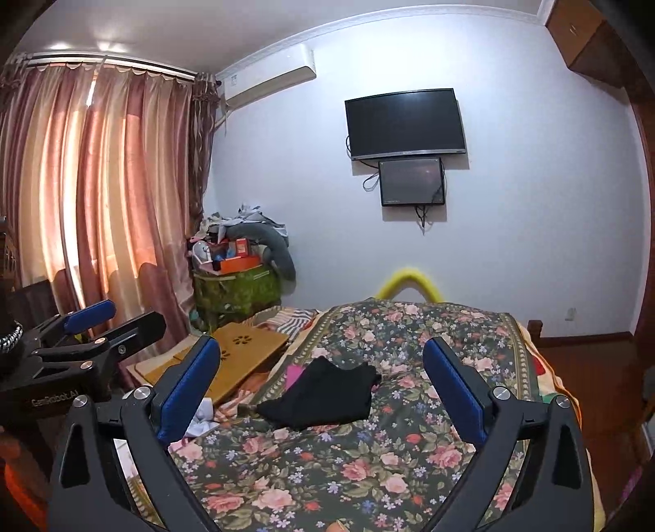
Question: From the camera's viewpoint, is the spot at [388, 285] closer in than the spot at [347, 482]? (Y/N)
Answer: N

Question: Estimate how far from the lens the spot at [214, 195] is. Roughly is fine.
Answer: Looks like 7ft.

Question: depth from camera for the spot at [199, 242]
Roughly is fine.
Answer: The camera is 6ft from the spot at [199, 242].

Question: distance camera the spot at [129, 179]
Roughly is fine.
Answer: The depth is 4ft.

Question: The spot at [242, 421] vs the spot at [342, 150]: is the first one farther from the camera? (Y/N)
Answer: N

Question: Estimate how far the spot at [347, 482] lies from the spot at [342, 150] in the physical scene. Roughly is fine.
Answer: Around 6ft.

